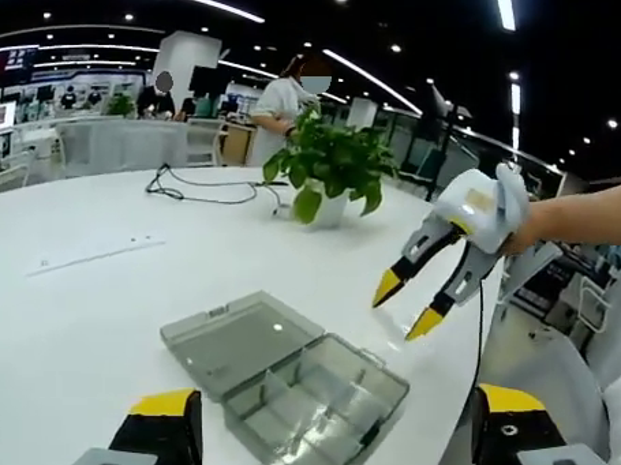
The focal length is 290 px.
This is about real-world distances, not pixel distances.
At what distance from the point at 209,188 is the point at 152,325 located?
0.651 meters

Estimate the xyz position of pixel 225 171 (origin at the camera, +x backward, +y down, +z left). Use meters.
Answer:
(-1.197, -0.271, 0.367)

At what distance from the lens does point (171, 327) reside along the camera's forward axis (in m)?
0.281

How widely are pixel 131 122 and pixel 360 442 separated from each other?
1.266 meters

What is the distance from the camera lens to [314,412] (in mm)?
257

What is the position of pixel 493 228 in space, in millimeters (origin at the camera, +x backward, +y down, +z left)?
(-208, -7, -153)

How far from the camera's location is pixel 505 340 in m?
1.774

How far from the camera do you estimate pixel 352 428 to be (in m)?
0.245

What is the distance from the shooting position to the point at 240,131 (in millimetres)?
4475

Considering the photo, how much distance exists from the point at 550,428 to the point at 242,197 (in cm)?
90.1

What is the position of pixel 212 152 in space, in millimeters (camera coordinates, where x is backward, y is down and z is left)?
(-2932, -891, 1070)

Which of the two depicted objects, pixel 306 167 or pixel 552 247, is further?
pixel 552 247

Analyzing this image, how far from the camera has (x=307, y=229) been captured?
755 mm

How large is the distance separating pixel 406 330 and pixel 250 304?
0.254m

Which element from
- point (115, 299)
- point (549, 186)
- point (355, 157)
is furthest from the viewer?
point (549, 186)

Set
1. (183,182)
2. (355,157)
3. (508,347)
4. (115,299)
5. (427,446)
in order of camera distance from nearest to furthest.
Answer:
(427,446)
(115,299)
(355,157)
(183,182)
(508,347)

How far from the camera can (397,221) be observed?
42.69 inches

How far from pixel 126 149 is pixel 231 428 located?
44.83 inches

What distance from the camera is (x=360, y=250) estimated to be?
71.2cm

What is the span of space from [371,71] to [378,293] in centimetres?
540.4

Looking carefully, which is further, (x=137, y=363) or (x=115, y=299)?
(x=115, y=299)

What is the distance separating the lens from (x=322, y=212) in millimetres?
750

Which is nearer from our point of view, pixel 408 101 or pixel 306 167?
pixel 306 167
